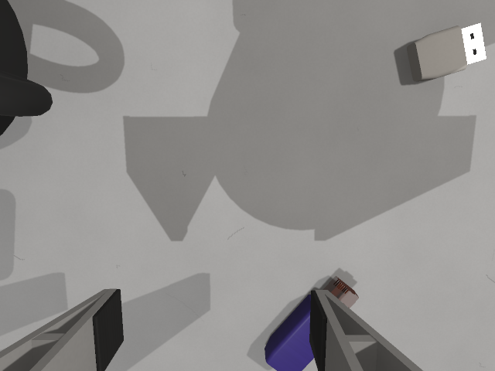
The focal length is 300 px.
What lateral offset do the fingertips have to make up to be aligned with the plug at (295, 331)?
Right by 3.0 cm.
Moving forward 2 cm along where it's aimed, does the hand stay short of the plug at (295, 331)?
Yes.
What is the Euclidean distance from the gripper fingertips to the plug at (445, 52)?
Approximately 13.0 cm.
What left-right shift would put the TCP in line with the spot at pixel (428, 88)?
Right by 8.7 cm.
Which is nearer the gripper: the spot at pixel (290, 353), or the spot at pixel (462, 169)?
The spot at pixel (290, 353).
